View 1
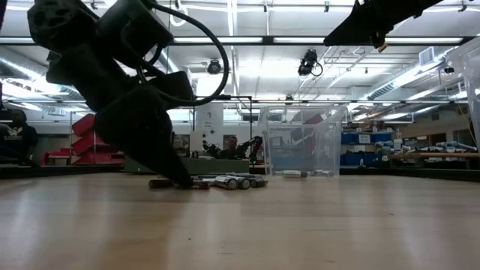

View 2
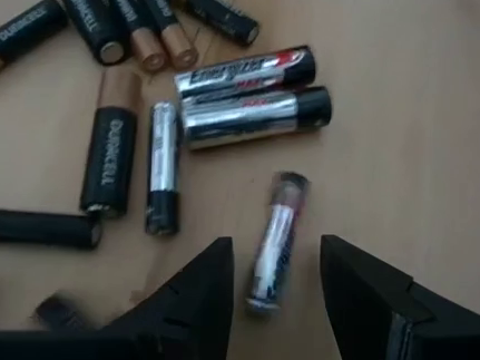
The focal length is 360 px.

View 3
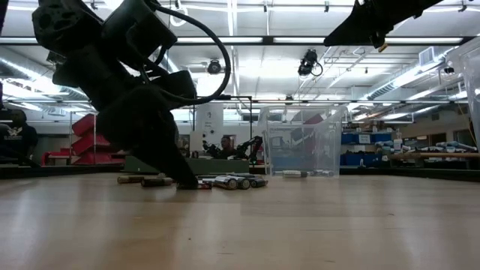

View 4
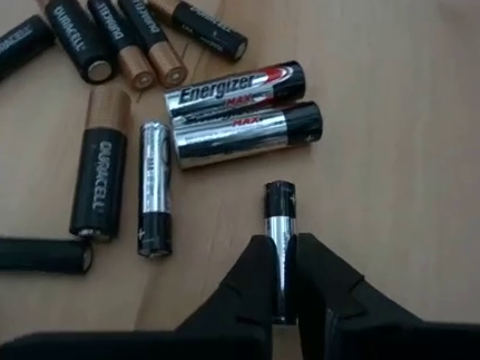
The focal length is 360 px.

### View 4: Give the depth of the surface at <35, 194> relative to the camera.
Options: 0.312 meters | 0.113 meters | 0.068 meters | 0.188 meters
0.113 meters

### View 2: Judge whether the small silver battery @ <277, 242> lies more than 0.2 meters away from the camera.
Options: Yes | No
No

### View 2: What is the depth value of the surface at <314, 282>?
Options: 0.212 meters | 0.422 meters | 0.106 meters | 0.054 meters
0.106 meters

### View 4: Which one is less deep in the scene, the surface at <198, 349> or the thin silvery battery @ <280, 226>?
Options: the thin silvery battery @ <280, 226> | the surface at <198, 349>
the surface at <198, 349>

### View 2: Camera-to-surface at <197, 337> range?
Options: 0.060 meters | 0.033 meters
0.060 meters

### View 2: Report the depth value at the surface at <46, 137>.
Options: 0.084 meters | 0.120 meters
0.120 meters

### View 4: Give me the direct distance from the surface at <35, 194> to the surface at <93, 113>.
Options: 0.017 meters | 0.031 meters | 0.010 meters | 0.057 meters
0.031 meters

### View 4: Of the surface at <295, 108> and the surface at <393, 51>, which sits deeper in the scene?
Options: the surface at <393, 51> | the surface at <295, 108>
the surface at <393, 51>

